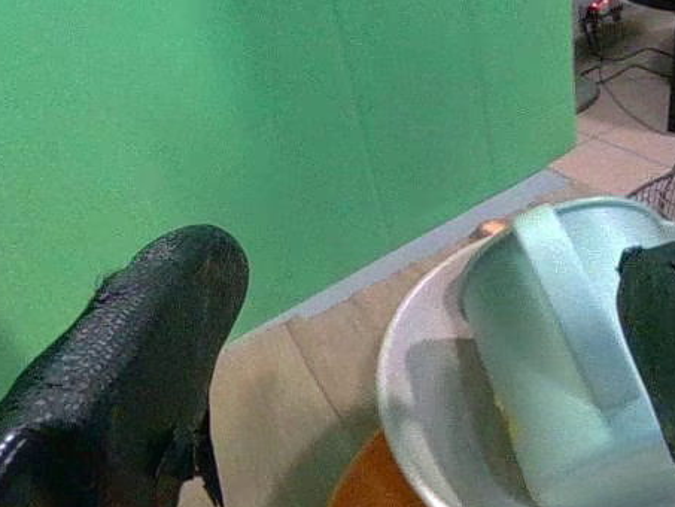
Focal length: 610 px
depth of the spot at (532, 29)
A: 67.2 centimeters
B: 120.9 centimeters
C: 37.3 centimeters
C
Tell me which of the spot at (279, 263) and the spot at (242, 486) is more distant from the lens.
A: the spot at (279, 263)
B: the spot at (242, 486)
A
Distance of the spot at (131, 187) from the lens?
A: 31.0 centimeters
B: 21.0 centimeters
A
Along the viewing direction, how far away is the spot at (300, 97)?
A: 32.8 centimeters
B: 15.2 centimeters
A
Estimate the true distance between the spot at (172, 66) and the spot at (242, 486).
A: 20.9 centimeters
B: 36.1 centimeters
A
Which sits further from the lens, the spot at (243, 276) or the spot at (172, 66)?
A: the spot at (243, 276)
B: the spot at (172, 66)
B
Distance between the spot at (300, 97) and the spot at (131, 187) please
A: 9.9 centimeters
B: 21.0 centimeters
A
